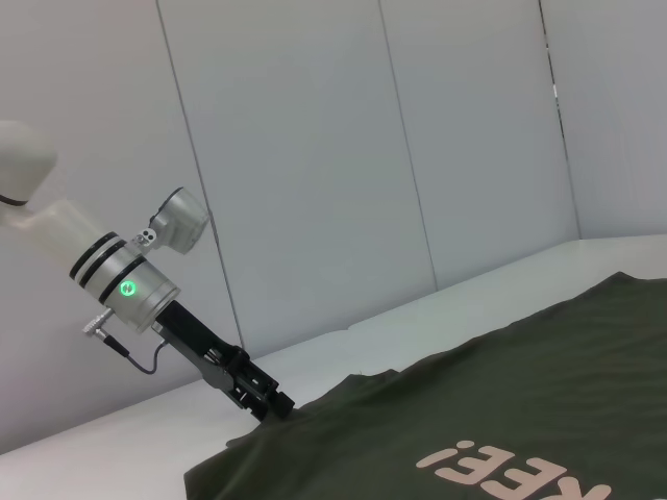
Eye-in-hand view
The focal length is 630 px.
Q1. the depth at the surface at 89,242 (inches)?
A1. 23.2 inches

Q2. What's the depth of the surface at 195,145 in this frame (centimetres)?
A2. 91.3 centimetres

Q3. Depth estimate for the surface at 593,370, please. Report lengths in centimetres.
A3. 58.2 centimetres

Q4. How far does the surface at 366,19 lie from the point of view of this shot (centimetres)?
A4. 107.1 centimetres

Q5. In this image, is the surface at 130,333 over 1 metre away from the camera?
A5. nope

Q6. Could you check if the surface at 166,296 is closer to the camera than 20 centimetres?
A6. nope

